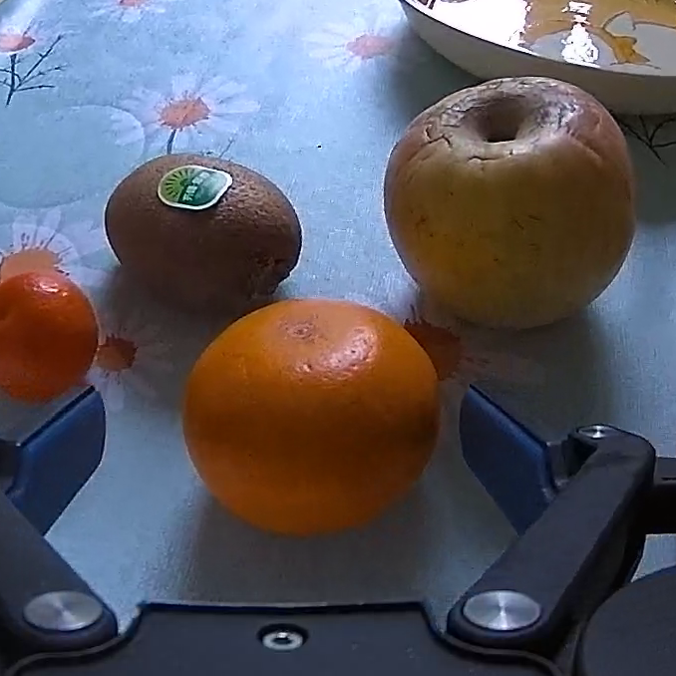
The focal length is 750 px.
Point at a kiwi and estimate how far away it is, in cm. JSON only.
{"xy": [224, 254], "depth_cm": 20.6}
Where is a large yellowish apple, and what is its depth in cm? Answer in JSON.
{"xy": [507, 191], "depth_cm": 17.6}
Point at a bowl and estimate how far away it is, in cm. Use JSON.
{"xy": [623, 12], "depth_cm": 35.1}
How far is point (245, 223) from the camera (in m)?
0.208
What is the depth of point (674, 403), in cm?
18.6
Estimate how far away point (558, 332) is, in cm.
21.0
